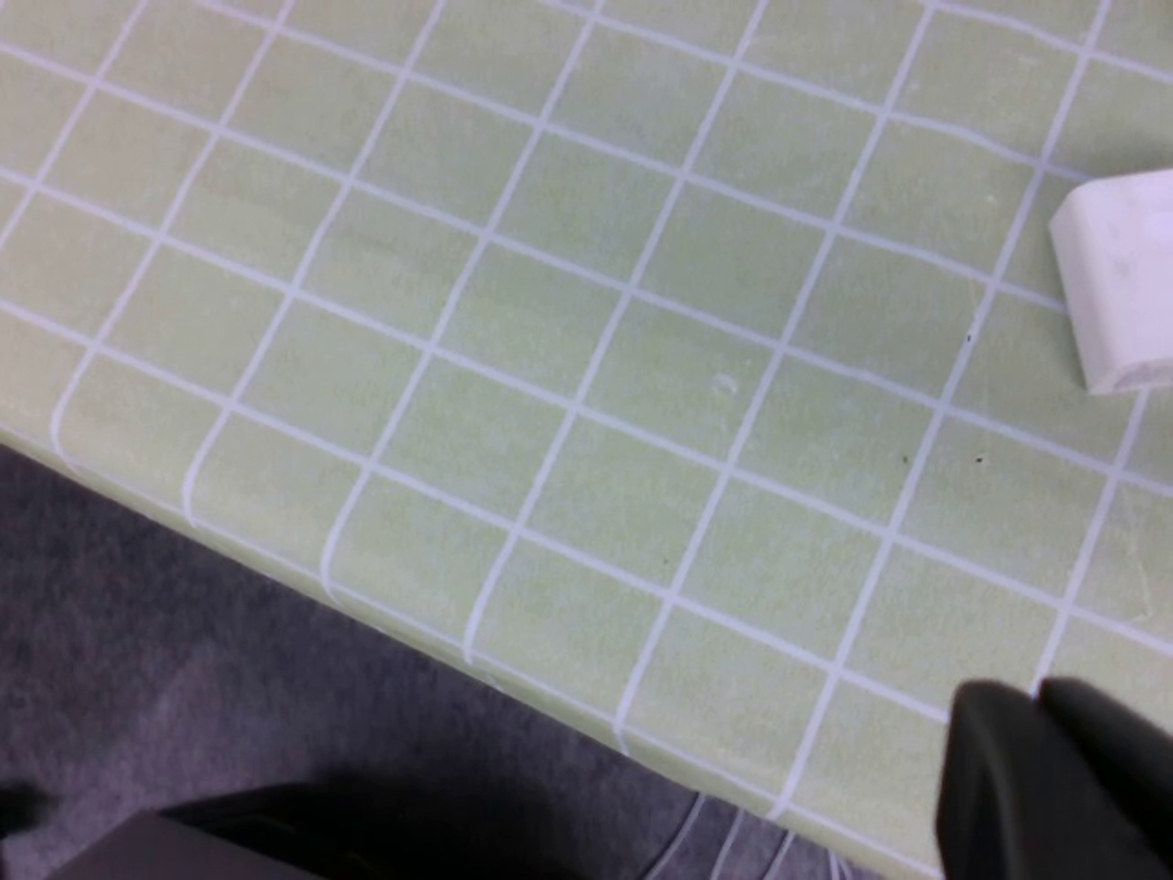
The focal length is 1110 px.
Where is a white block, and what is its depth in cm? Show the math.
Pixel: (1113, 224)
Opposite edges: (1111, 178), (1111, 391)
Size in pixels = 391 - 178 = 213 px
Physical size ≈ 6.0 cm
Distance from the camera = focal length · physical size / size in pixels = 1110 · 6.0 / 213 = 31.3 cm
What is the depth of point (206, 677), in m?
1.151
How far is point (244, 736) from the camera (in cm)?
113.5
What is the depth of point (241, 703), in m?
1.143
